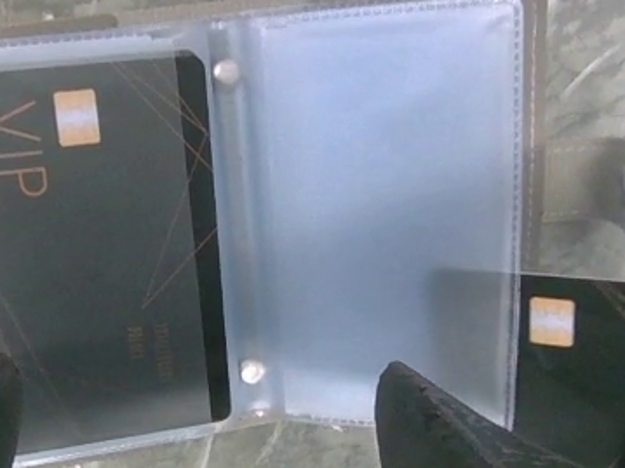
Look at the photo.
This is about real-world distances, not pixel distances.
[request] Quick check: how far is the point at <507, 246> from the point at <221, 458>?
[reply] about 91 millimetres
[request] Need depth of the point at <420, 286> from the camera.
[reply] about 187 millimetres
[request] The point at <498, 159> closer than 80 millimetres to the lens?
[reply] no
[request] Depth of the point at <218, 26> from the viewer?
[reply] about 167 millimetres
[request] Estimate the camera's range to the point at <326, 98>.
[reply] about 171 millimetres
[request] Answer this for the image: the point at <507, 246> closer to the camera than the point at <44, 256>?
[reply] no
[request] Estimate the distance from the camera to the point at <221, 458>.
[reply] about 195 millimetres
